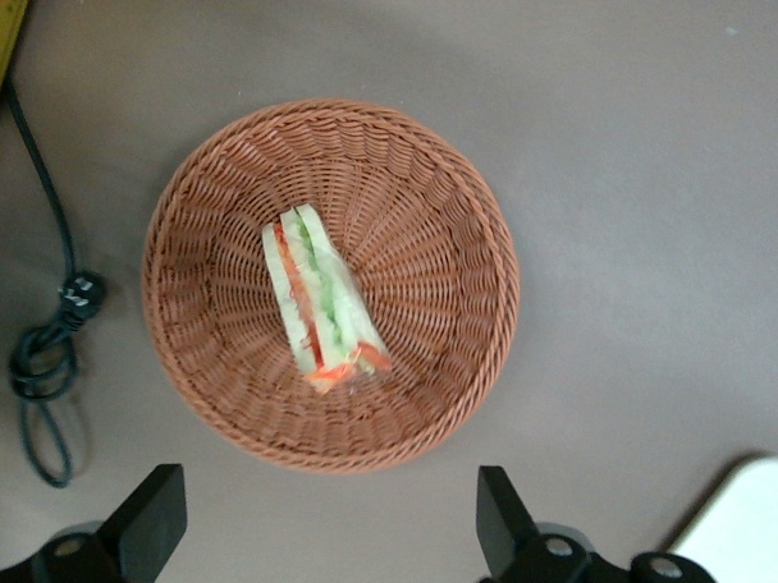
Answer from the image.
How far is the reddish-brown wicker basket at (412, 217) from where the fingertips are?
Options: 10.9 inches | 6.9 inches | 17.1 inches | 26.9 inches
10.9 inches

